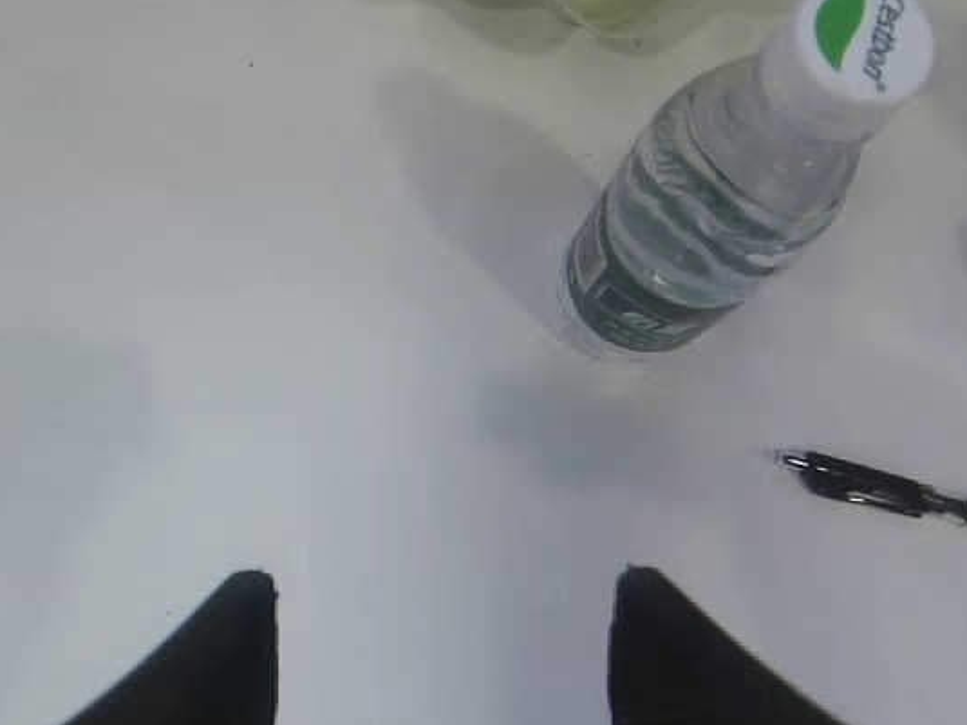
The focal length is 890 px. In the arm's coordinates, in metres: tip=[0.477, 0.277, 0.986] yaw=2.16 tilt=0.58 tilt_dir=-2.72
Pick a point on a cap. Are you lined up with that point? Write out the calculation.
Cap: at (850, 56)
Going straight down, the gripper lands at: (372, 603)
Error right in the image ~ 0.088 m
Error up in the image ~ 0.116 m
Image right, in the arm's axes = (cos(yaw), sin(yaw)) = (cos(2.16), sin(2.16)) = (-0.556, 0.831)
Image up, in the arm's axes = (-sin(yaw), cos(yaw)) = (-0.831, -0.556)
Move = error right * image right + error up * image up = 0.088 * (-0.556, 0.831) + 0.116 * (-0.831, -0.556) = (-0.145, 0.009) m
New position = tip + move = (0.477, 0.277) + (-0.145, 0.009) = (0.332, 0.286) m
Length of the move = sqrt((-0.145)**2 + 0.009**2) = 0.145 m
Lined up (within 0.02 m)? 0.145 >= 0.02, so no
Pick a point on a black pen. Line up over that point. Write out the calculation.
Black pen: at (830, 478)
Going straight down, the gripper lands at: (372, 603)
Error right in the image ~ 0.175 m
Error up in the image ~ 0.049 m
Image right, in the arm's axes = (cos(yaw), sin(yaw)) = (cos(2.16), sin(2.16)) = (-0.556, 0.831)
Image up, in the arm's axes = (-sin(yaw), cos(yaw)) = (-0.831, -0.556)
Move = error right * image right + error up * image up = 0.175 * (-0.556, 0.831) + 0.049 * (-0.831, -0.556) = (-0.138, 0.118) m
New position = tip + move = (0.477, 0.277) + (-0.138, 0.118) = (0.339, 0.395) m
Length of the move = sqrt((-0.138)**2 + 0.118**2) = 0.182 m
Lined up already (within 0.02 m)? 0.182 >= 0.02, so no
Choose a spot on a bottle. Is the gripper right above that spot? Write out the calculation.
Bottle: at (738, 174)
Going straight down, the gripper lands at: (372, 603)
Error right in the image ~ 0.082 m
Error up in the image ~ 0.109 m
Image right, in the arm's axes = (cos(yaw), sin(yaw)) = (cos(2.16), sin(2.16)) = (-0.556, 0.831)
Image up, in the arm's axes = (-sin(yaw), cos(yaw)) = (-0.831, -0.556)
Move = error right * image right + error up * image up = 0.082 * (-0.556, 0.831) + 0.109 * (-0.831, -0.556) = (-0.136, 0.008) m
New position = tip + move = (0.477, 0.277) + (-0.136, 0.008) = (0.341, 0.285) m
Length of the move = sqrt((-0.136)**2 + 0.008**2) = 0.136 m
Lined up (within 0.02 m)? 0.136 >= 0.02, so no
